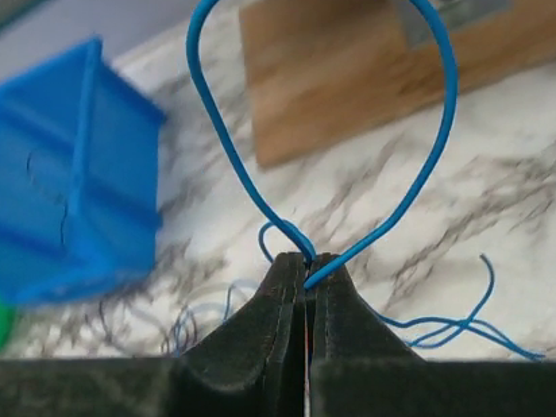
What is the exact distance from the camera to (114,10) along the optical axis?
0.660 metres

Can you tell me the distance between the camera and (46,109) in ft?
2.074

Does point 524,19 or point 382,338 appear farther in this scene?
point 524,19

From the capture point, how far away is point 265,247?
0.495m

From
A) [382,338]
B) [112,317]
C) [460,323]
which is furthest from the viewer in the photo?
[112,317]

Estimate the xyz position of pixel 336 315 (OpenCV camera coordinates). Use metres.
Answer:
(0.011, 0.019, 0.096)

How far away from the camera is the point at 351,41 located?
0.519 metres

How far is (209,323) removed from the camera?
496mm

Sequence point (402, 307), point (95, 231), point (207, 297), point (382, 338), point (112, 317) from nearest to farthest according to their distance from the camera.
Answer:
point (382, 338) < point (402, 307) < point (95, 231) < point (207, 297) < point (112, 317)

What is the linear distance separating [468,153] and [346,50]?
16.8 cm

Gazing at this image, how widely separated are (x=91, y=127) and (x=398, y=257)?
0.308 meters

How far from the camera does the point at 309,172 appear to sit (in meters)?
0.503

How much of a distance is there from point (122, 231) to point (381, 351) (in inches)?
18.23

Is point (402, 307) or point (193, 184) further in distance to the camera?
point (193, 184)

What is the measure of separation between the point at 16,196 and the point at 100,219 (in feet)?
0.503

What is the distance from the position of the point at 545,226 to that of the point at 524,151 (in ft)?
0.214

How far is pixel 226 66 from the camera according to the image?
2.009ft

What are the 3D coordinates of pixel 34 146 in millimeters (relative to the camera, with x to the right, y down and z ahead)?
(-273, -70, 624)

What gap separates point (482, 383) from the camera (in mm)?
32

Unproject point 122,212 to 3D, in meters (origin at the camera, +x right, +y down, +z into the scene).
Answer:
(-0.146, 0.004, 0.520)

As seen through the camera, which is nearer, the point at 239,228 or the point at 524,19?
the point at 524,19

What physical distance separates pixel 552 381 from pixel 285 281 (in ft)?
0.289

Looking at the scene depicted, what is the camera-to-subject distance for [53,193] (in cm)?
62.5
